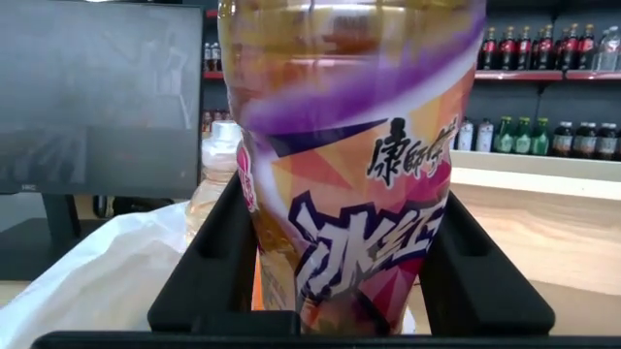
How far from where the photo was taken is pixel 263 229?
86 mm

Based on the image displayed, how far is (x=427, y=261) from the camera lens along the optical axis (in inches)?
3.66

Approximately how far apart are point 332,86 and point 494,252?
0.194 feet

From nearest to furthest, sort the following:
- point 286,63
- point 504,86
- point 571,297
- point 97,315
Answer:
point 286,63 → point 97,315 → point 571,297 → point 504,86

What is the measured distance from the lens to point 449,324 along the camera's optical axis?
7.8 cm

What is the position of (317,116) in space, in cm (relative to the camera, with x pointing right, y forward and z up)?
(0.2, 6.3, 1.2)

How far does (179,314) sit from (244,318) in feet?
0.05

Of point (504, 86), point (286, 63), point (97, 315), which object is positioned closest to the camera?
point (286, 63)

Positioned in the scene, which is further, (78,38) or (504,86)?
(504,86)

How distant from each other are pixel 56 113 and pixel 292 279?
548 mm

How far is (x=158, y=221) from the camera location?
26.8 cm

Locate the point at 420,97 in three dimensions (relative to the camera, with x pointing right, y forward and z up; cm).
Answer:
(2.2, 6.3, 1.6)

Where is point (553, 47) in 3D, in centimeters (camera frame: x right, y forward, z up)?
(110.2, 142.6, 59.1)

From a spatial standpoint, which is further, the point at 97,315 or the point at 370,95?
the point at 97,315

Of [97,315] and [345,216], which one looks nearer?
[345,216]

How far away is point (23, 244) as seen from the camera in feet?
1.75

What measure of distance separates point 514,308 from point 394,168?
38 mm

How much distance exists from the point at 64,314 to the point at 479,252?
0.26 meters

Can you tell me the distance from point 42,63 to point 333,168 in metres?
0.59

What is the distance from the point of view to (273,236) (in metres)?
0.08

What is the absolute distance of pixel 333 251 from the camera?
79 mm

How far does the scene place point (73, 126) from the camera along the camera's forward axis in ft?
1.55

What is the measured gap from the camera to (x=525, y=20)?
147.1 centimetres
